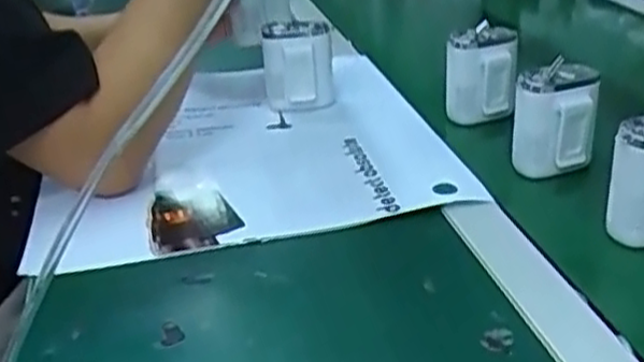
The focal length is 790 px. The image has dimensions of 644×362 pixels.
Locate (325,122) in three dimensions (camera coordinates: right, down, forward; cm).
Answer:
(0.3, -5.9, 80.0)

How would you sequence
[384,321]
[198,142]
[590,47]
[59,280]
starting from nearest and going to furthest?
[384,321], [59,280], [198,142], [590,47]

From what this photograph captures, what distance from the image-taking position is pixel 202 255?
22.22 inches

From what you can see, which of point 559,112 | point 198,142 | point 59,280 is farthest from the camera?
point 198,142

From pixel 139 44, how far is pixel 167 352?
11.06 inches

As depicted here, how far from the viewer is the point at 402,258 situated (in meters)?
0.522

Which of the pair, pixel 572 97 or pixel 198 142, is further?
pixel 198 142

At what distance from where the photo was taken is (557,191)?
635 millimetres

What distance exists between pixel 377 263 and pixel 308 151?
30.3 cm

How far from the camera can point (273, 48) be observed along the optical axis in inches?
28.99

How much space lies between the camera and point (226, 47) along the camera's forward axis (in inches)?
32.61

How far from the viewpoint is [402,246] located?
1.765ft

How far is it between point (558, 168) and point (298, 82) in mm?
263

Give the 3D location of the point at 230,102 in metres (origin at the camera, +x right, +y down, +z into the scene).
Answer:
(-0.091, -0.078, 0.791)

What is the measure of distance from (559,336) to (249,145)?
382mm

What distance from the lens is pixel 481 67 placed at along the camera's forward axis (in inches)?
27.58

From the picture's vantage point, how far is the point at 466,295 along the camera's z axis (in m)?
0.481

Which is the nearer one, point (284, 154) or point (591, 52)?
point (284, 154)

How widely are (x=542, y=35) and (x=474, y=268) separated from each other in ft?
3.322

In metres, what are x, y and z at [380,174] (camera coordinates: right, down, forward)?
(0.047, -0.005, 0.636)

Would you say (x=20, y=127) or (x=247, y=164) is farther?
(x=247, y=164)

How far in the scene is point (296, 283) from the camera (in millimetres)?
508

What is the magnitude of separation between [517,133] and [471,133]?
11.3 centimetres
